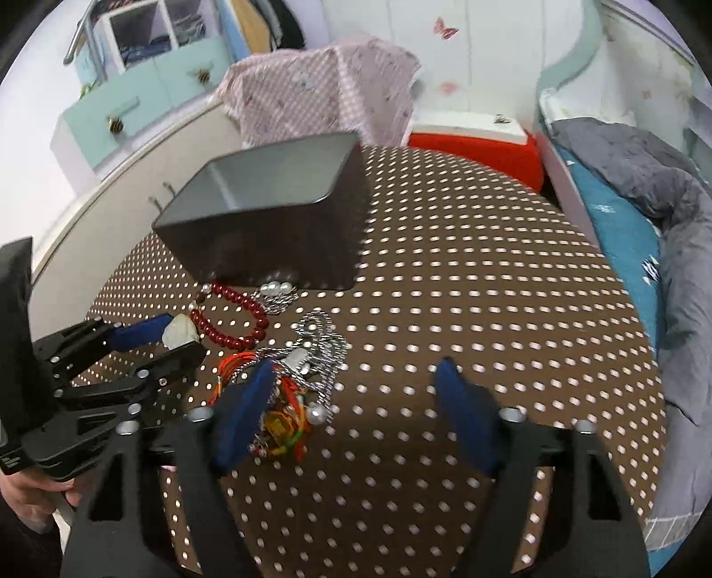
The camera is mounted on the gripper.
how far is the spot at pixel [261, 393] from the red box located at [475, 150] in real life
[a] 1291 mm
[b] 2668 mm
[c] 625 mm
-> [a] 1291 mm
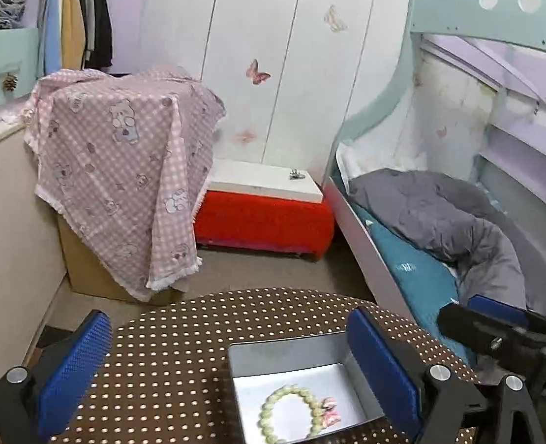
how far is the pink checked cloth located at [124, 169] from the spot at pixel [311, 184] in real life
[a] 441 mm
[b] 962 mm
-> [b] 962 mm
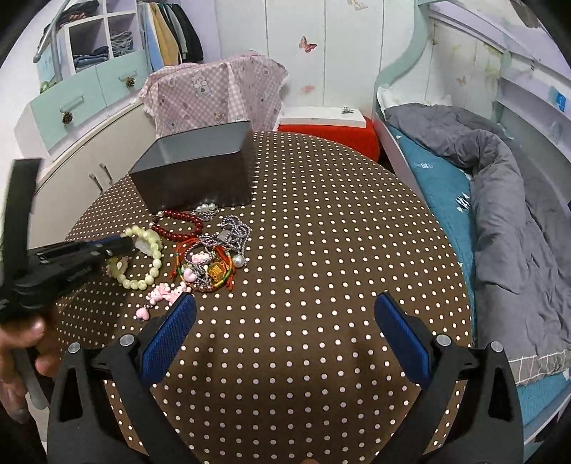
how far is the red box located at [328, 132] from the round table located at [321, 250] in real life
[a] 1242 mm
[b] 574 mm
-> [a] 1242 mm
